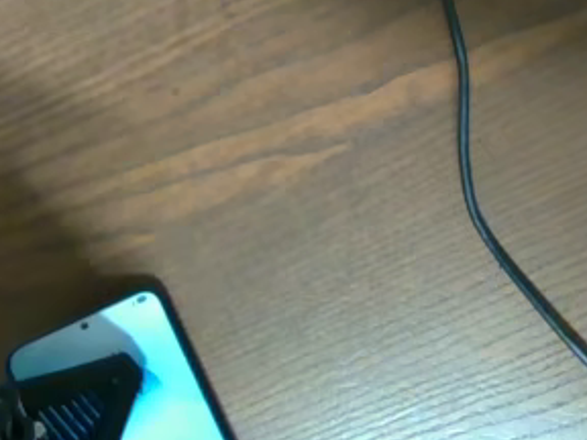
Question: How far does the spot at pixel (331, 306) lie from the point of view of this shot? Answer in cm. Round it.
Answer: 31 cm

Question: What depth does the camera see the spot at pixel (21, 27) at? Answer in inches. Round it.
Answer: 14 in

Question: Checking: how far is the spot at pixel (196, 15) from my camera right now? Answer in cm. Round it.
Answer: 33 cm

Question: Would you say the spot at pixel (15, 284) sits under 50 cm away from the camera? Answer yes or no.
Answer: yes

